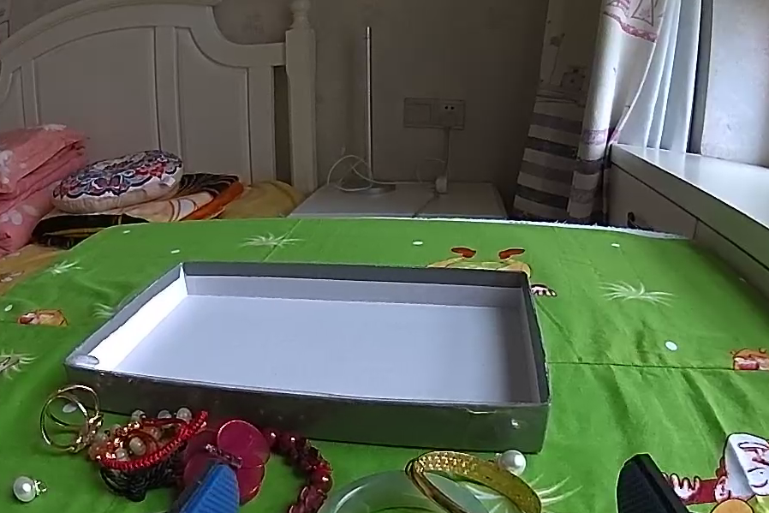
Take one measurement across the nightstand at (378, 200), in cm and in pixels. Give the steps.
True span ≈ 51.4 cm
Endpoints: (304, 200), (501, 200)
Span in the image = 501 - 304 = 197 px
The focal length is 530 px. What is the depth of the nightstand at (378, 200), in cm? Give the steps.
Depth = focal length × true span / span in the image = 530 × 51.4 / 197 = 138.3 cm
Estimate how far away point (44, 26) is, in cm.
125.0
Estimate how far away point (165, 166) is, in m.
1.194
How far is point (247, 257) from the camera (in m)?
0.527
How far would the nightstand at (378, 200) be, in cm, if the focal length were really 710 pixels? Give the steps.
Depth = focal length × true span / span in the image = 710 × 51.4 / 197 = 185.2 cm
